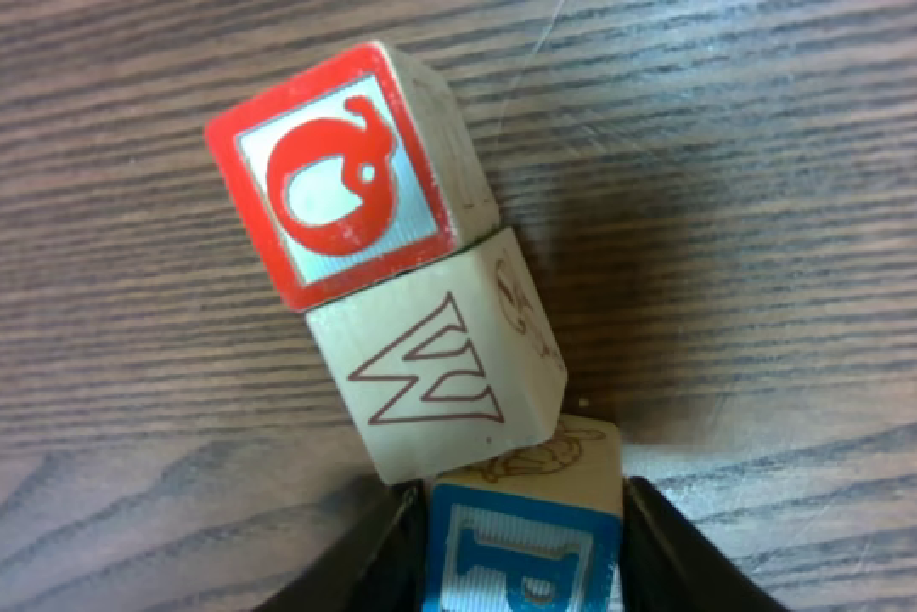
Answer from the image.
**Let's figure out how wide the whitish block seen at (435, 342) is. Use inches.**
approx. 1.4 in

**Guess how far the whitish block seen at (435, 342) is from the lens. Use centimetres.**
approx. 8.0 cm

